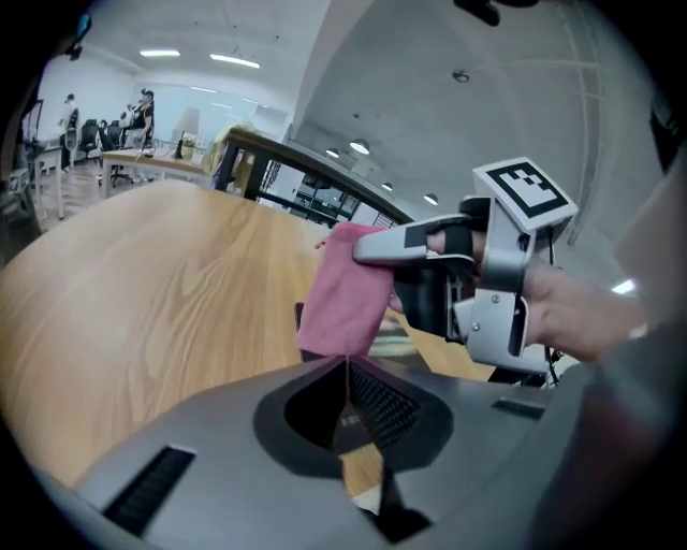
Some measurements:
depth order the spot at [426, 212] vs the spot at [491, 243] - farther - the spot at [426, 212]
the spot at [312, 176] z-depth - 70 centimetres
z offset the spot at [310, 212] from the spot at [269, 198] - 12 centimetres
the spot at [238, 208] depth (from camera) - 44 centimetres
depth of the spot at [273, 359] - 16 centimetres
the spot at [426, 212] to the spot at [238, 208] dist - 717 centimetres
